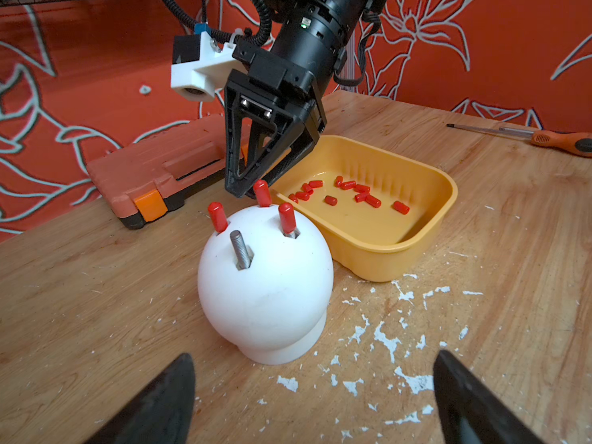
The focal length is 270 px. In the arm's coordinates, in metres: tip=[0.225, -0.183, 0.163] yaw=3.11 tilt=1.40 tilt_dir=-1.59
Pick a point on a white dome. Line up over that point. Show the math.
White dome: pixel (266, 304)
Spot straight below the gripper: below the image
Error right in the image ~ -0.037 m
Error up in the image ~ 0.068 m
Image right, in the arm's axes = (cos(yaw), sin(yaw)) = (cos(3.11), sin(3.11)) = (-1.000, 0.032)
Image up, in the arm's axes = (-sin(yaw), cos(yaw)) = (-0.032, -1.000)
Move = error right * image right + error up * image up = -0.037 * (-1.000, 0.032) + 0.068 * (-0.032, -1.000) = (0.035, -0.069) m
Goal = tip + move = (0.225, -0.183) + (0.035, -0.069) = (0.260, -0.252) m
Length of the move = sqrt(0.035**2 + (-0.069)**2) = 0.077 m
Lined up already (within 0.02 m)? 0.077 >= 0.02, so no
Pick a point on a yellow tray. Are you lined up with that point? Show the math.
Yellow tray: pixel (433, 226)
Spot straight below the gripper: below the image
Error right in the image ~ 0.112 m
Error up in the image ~ 0.159 m
Image right, in the arm's axes = (cos(yaw), sin(yaw)) = (cos(3.11), sin(3.11)) = (-1.000, 0.032)
Image up, in the arm's axes = (-sin(yaw), cos(yaw)) = (-0.032, -1.000)
Move = error right * image right + error up * image up = 0.112 * (-1.000, 0.032) + 0.159 * (-0.032, -1.000) = (-0.117, -0.155) m
Goal = tip + move = (0.225, -0.183) + (-0.117, -0.155) = (0.108, -0.338) m
Length of the move = sqrt((-0.117)**2 + (-0.155)**2) = 0.194 m
Lined up (within 0.02 m)? 0.194 >= 0.02, so no
